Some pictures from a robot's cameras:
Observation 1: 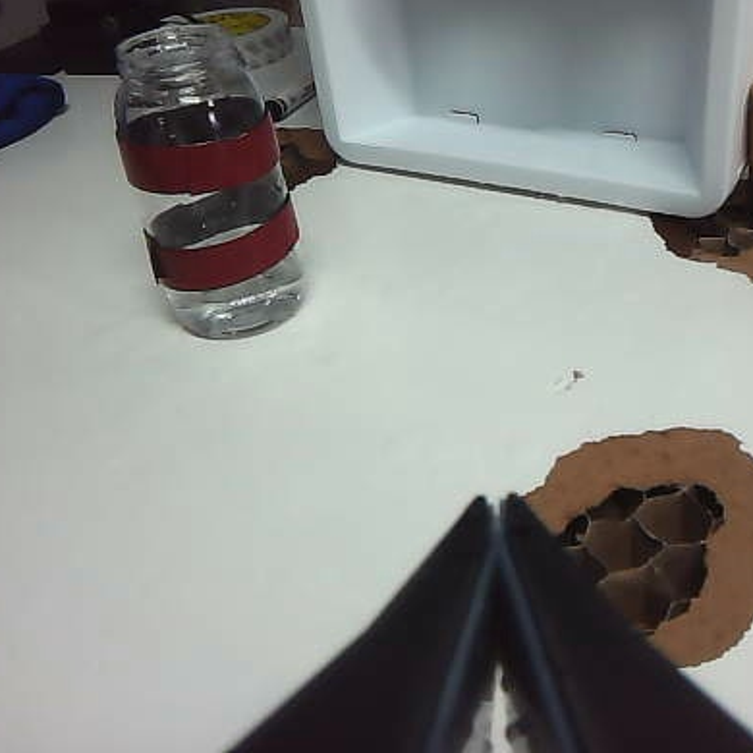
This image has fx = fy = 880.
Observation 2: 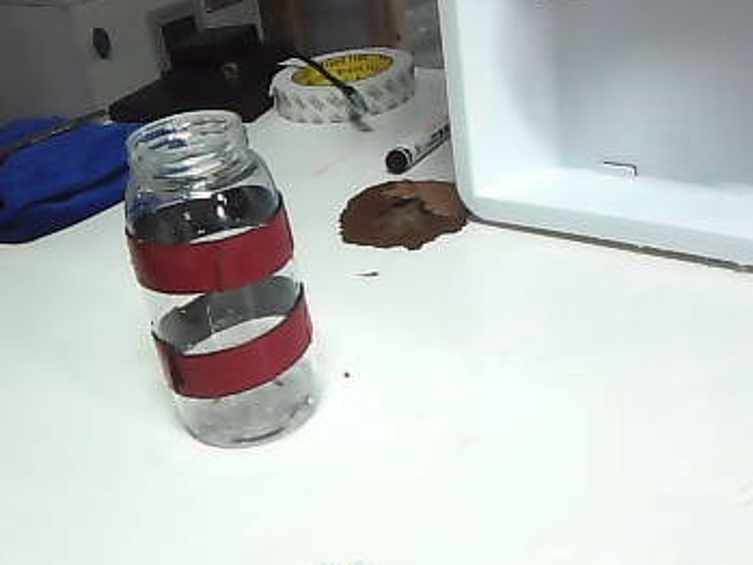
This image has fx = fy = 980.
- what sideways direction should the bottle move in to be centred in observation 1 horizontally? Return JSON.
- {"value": "right"}
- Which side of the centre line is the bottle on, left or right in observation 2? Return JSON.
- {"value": "left"}
